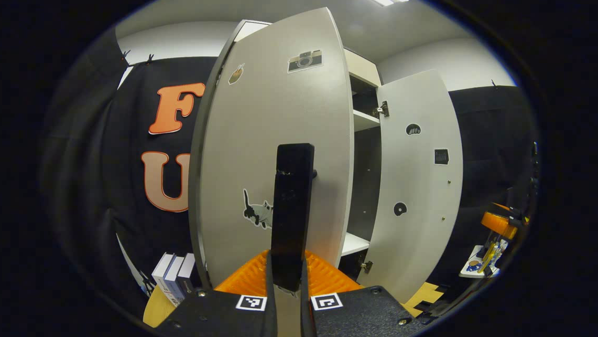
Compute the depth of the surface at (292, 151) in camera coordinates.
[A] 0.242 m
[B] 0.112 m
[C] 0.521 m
B
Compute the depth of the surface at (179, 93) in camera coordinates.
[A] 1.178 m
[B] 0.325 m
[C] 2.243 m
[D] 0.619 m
B
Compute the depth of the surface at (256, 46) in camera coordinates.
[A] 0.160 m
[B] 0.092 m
A
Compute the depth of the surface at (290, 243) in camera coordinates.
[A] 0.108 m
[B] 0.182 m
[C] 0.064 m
A
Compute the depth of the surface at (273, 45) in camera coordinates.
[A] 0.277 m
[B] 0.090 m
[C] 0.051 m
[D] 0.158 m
D
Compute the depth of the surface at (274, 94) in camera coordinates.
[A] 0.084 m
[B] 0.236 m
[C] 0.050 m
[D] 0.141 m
D
